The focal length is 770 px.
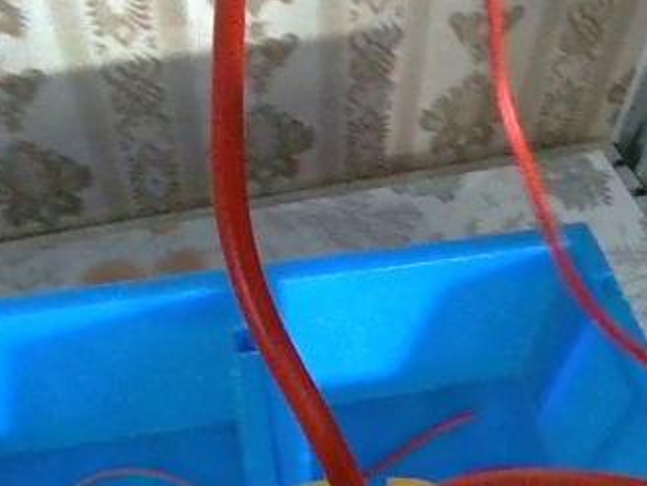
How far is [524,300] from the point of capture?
353 mm

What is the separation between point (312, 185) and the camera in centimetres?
53.4

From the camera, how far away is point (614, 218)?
0.498 meters

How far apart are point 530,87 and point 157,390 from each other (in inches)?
12.56

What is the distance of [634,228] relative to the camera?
19.33 inches

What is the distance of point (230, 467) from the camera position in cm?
37.7

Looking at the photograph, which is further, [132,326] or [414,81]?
[414,81]

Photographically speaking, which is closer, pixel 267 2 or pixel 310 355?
pixel 310 355

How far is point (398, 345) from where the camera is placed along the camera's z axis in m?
0.368

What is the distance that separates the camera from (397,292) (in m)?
0.335

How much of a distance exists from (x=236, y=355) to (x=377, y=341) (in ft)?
0.292

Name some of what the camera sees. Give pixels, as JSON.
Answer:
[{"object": "red cable", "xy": [230, 59]}]

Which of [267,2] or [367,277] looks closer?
[367,277]

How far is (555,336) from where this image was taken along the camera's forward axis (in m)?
0.358

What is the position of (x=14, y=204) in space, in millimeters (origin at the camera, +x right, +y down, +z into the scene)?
(-190, -24, 479)

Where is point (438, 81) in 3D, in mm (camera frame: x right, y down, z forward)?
(74, -104, 491)

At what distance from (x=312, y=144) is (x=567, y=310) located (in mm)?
221
